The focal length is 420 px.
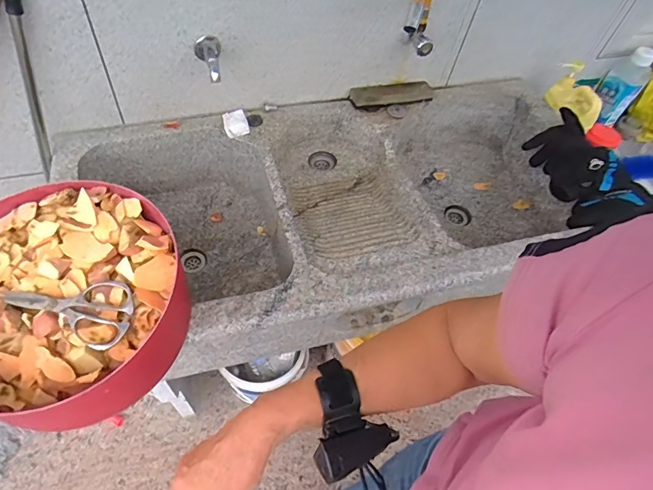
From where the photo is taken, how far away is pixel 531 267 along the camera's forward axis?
31.7 cm

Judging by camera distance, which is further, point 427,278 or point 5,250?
point 427,278

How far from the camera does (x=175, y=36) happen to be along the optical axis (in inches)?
31.19

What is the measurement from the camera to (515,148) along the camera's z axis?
1226 mm

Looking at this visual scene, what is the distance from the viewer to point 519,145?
1.206m

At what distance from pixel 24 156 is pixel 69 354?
1.827 feet

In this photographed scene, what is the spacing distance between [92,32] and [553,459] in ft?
2.927

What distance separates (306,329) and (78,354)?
0.412 metres

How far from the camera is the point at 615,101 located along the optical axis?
4.498 ft

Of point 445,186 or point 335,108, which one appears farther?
point 445,186

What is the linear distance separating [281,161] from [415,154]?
440 mm

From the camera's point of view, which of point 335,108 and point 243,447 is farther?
point 335,108

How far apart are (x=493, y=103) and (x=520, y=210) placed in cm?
29.7

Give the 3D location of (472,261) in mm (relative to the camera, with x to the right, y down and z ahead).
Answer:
(271, 31, 821)

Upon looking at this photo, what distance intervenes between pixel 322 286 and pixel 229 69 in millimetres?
510

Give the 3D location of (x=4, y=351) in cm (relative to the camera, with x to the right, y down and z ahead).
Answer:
(-45.7, 15.1, 55.9)

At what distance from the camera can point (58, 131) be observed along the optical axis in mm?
852

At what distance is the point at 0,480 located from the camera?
1121 mm

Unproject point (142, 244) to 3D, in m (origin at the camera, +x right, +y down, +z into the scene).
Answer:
(-0.280, 0.000, 0.619)

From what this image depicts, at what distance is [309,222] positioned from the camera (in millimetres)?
885

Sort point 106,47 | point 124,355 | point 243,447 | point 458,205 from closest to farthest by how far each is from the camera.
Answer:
point 243,447
point 124,355
point 106,47
point 458,205

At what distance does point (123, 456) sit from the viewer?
1.200 metres

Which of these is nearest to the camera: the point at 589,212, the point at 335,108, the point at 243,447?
the point at 243,447
